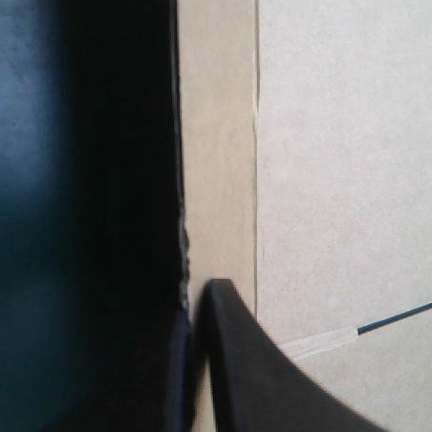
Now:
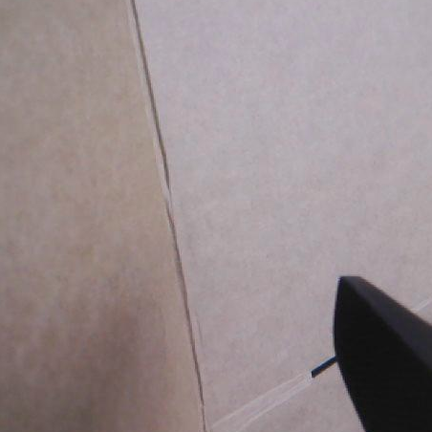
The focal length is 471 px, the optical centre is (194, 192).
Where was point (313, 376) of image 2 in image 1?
[359, 333]
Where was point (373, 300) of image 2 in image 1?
on the gripper
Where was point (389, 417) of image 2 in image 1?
on the gripper
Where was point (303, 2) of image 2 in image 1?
out of view
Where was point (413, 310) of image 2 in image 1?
out of view
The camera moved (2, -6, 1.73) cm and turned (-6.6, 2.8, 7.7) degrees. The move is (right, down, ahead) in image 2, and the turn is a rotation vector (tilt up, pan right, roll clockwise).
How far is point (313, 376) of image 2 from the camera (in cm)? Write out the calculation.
Match in image 1: (359, 333)
Lens distortion: small
Corrected for the turn = (359, 333) rotated by (6.6, -2.8, -7.7) degrees = (343, 253)
Disparity in y = 253 - 376 = -123 px
Pixels from centre = 253 - 192 = 61 px
Depth = (focal length * move down - pixels from centre * move ahead) / disparity = (471 * (-6) - 61 * 1.73) / (-123) = (-2826 - 105.53) / (-123) = -2931.53 / (-123) = 23.8 cm
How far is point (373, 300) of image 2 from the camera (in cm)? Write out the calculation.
Match in image 1: it moves with the camera, so can't triangulate
Depth ≈ 10.1 cm
